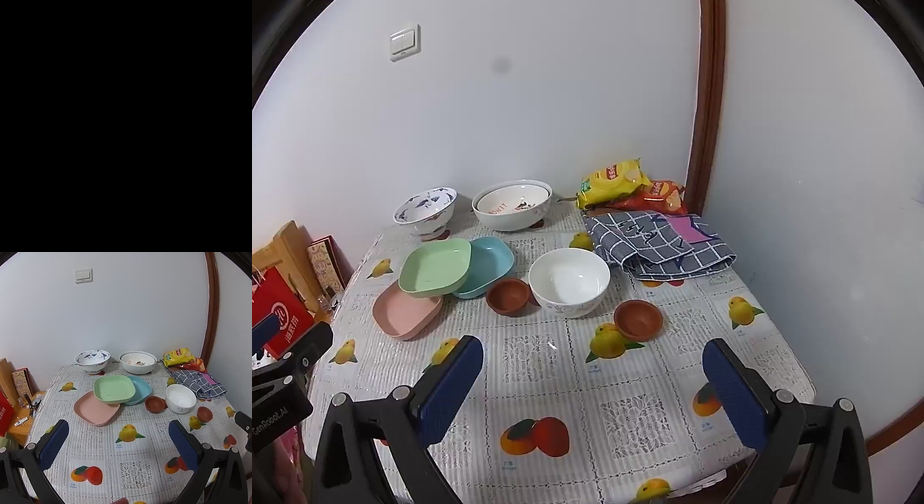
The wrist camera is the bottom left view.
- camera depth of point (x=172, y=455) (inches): 10.5
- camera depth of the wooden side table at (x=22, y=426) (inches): 17.6
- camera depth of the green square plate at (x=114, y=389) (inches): 17.5
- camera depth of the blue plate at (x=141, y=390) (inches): 19.1
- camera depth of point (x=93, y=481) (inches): 7.8
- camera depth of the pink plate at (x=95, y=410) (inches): 15.6
